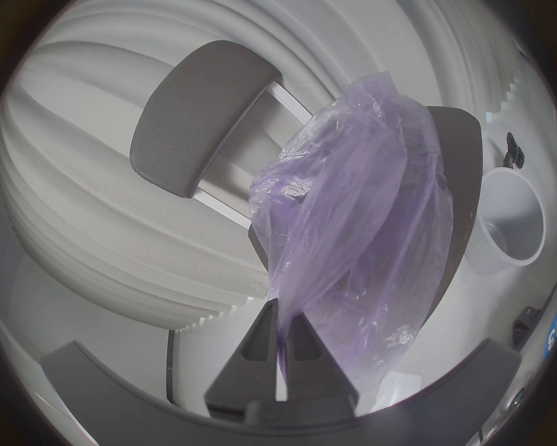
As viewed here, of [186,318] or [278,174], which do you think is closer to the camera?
[278,174]

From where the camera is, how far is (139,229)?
402 mm

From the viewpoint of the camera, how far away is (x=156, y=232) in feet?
1.428

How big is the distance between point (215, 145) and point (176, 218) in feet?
0.825

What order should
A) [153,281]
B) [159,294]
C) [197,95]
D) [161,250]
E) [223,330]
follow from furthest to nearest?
[223,330]
[159,294]
[153,281]
[161,250]
[197,95]

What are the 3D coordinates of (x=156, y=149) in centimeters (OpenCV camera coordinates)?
(-25.6, -15.6, 24.3)

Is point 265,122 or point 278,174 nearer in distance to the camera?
point 278,174

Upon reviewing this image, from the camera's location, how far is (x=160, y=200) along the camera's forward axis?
0.360 meters

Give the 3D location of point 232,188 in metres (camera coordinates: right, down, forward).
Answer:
(-0.136, -0.108, 0.439)

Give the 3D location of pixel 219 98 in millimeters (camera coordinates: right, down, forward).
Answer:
(-125, -268, 251)

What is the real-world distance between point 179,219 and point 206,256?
213mm

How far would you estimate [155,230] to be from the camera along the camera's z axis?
1.403 ft

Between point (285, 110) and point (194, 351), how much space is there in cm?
197.2

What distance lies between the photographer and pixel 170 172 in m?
0.272

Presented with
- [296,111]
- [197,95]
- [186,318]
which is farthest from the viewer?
[186,318]

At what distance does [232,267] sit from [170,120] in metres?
0.581

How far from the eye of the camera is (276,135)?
1.392 ft

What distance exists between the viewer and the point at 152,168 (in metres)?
0.253

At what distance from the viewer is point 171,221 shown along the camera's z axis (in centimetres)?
40.0

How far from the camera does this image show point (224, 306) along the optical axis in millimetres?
946

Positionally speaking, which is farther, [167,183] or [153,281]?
[153,281]

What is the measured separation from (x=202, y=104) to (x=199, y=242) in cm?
40.7
